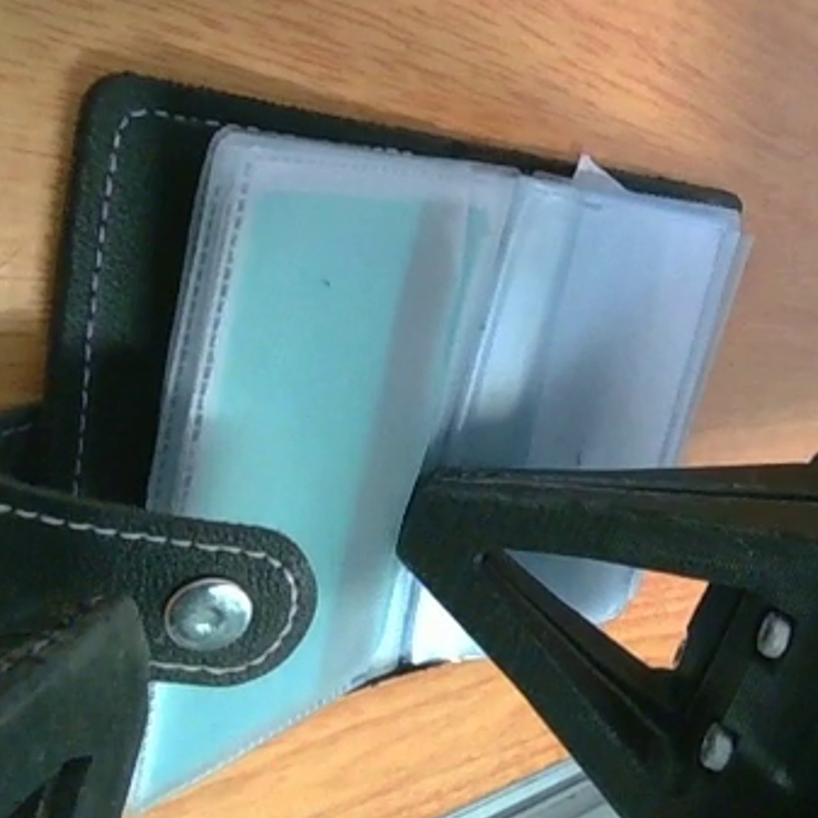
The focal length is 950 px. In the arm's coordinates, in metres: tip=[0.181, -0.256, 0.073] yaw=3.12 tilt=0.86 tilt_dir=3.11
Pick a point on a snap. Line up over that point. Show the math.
Snap: pixel (209, 615)
Going straight down, the gripper lands at: (228, 449)
Gap right in the image ≈ -0.016 m
Gap up in the image ≈ -0.006 m
Image right, in the arm's axes = (cos(yaw), sin(yaw)) = (cos(3.12), sin(3.12)) = (-1.000, 0.022)
Image up, in the arm's axes = (-sin(yaw), cos(yaw)) = (-0.022, -1.000)
Move = gap right · image right + gap up · image up = -0.016 · (-1.000, 0.022) + (-0.006) · (-0.022, -1.000) = (0.016, 0.006) m
Goal = tip + move = (0.181, -0.256) + (0.016, 0.006) = (0.197, -0.250) m
Distance to move = √(0.016² + 0.006²) = 0.017 m
Lined up before the move (within 0.02 m)? 0.017 < 0.02, so yes
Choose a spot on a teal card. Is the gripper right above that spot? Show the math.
Teal card: pixel (324, 406)
Going straight down, the gripper lands at: (228, 449)
Gap right in the image ≈ 0.017 m
Gap up in the image ≈ -0.002 m
Image right, in the arm's axes = (cos(yaw), sin(yaw)) = (cos(3.12), sin(3.12)) = (-1.000, 0.022)
Image up, in the arm's axes = (-sin(yaw), cos(yaw)) = (-0.022, -1.000)
Move = gap right · image right + gap up · image up = 0.017 · (-1.000, 0.022) + (-0.002) · (-0.022, -1.000) = (-0.017, 0.002) m
Goal = tip + move = (0.181, -0.256) + (-0.017, 0.002) = (0.164, -0.254) m
Distance to move = √((-0.017)² + 0.002²) = 0.017 m
Lined up (within 0.02 m)? 0.017 < 0.02, so yes
